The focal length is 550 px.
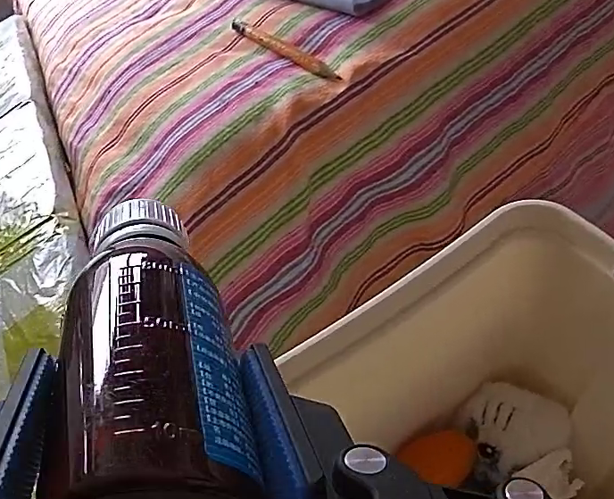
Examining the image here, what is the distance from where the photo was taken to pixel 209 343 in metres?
0.11

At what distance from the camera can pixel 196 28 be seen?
45.8 centimetres

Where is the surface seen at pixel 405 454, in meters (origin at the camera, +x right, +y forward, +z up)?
(0.059, 0.287, -0.111)

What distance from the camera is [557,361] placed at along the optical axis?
261 millimetres

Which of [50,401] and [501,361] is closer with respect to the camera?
[50,401]

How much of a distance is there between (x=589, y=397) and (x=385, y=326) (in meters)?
0.13

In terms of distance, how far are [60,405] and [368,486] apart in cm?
5.9

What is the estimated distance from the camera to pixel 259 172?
326 millimetres

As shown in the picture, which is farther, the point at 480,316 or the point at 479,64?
the point at 479,64

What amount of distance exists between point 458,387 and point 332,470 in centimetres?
21.2

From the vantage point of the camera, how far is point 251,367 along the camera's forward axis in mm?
113

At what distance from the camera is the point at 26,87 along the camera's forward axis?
1.799 feet

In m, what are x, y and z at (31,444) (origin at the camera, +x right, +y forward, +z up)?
(-0.047, 0.086, -0.036)

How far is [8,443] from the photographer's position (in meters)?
0.08

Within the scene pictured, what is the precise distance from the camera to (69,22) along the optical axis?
66.5cm

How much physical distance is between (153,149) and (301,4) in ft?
0.58

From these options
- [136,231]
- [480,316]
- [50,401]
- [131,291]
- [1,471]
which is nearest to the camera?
[1,471]

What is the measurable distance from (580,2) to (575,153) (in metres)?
0.13

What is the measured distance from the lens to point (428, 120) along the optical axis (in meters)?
0.36

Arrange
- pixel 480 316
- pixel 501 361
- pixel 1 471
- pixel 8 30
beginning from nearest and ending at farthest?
pixel 1 471 → pixel 480 316 → pixel 501 361 → pixel 8 30

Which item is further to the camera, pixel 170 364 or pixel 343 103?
pixel 343 103

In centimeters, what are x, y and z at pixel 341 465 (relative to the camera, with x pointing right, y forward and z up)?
(0.7, 8.2, -3.4)

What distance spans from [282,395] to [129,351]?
0.102 ft
